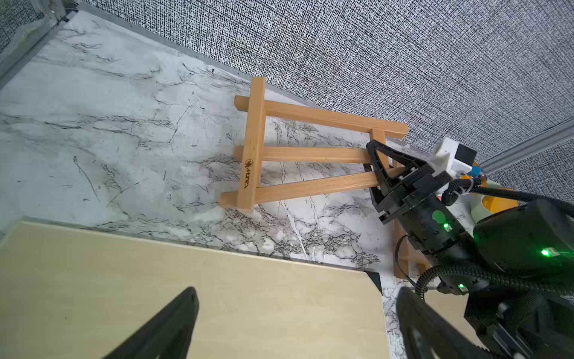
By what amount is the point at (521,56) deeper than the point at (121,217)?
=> 218 mm
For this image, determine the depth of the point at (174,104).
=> 311 mm
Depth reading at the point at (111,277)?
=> 199 mm
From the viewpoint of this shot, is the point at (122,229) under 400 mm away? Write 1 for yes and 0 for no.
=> 1
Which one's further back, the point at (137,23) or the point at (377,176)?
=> the point at (137,23)
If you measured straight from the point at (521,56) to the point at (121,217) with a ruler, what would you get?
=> 785 mm
